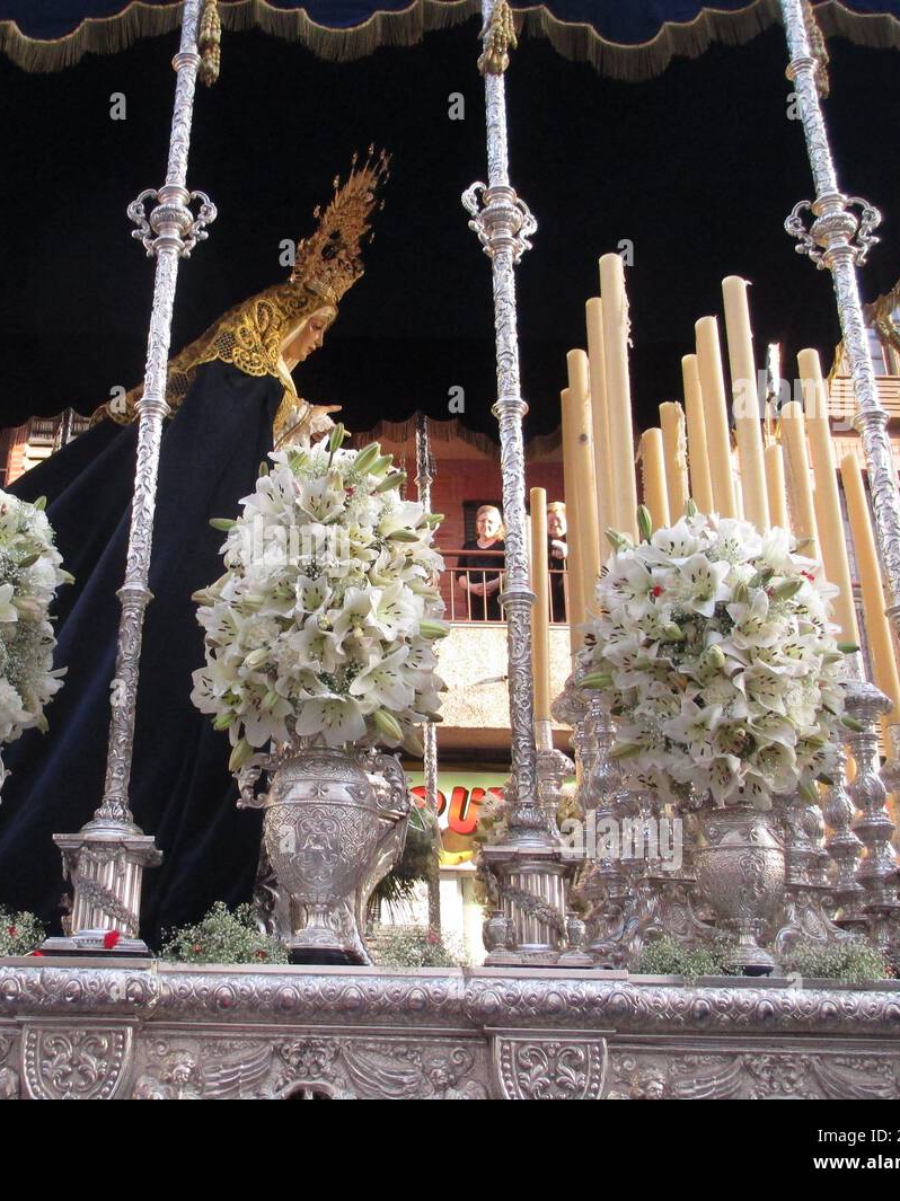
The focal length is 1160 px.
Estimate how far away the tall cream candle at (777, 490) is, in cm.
493.2
